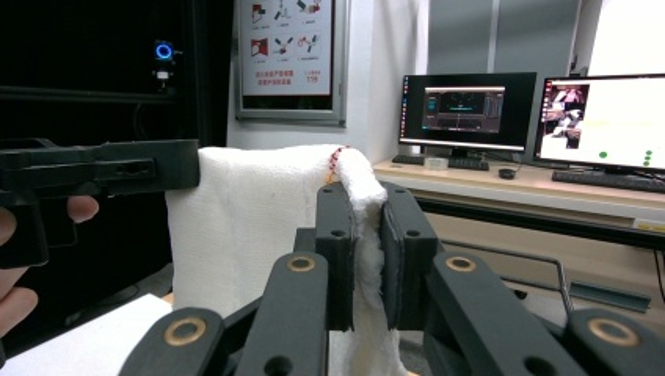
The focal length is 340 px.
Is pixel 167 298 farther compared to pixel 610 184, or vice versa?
pixel 610 184

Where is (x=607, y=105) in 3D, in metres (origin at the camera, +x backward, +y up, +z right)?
(-1.323, 0.321, 1.080)

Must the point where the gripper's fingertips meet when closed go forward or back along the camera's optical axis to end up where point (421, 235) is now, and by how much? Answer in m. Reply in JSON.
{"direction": "back", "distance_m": 0.036}

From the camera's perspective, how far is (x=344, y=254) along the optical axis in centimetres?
7.5

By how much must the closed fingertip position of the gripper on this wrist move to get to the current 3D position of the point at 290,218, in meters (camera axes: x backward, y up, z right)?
(-0.024, -0.006, -0.025)

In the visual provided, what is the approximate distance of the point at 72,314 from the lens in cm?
154.2

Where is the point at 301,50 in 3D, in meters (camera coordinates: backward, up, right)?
(-1.545, 0.622, -0.136)

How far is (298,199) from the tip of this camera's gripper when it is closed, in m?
0.029

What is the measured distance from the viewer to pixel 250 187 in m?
0.151

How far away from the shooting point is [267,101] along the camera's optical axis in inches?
66.50

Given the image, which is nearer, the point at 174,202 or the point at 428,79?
the point at 174,202

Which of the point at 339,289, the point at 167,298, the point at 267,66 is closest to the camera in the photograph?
the point at 339,289

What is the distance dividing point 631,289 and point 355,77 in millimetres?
1254

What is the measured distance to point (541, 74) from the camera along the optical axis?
5.345ft

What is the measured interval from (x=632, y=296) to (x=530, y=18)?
1269 millimetres

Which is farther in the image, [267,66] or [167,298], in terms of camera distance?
[267,66]

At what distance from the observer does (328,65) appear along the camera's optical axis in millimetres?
1492

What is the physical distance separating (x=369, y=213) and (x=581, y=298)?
4.859 ft

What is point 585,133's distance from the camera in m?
1.381

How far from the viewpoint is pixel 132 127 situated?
1433 millimetres

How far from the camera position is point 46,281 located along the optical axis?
1.430 metres

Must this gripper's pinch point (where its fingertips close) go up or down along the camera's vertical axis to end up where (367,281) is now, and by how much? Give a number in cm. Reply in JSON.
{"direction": "down", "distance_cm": 1.8}

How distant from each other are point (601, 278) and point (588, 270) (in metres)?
0.043

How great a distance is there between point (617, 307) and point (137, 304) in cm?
146.2

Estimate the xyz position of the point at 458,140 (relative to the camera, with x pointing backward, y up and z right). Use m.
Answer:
(-1.697, 0.237, 0.632)

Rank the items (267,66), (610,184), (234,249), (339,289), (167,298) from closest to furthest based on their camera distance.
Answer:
(339,289) < (234,249) < (167,298) < (610,184) < (267,66)

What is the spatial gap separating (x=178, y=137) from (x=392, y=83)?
105.9cm
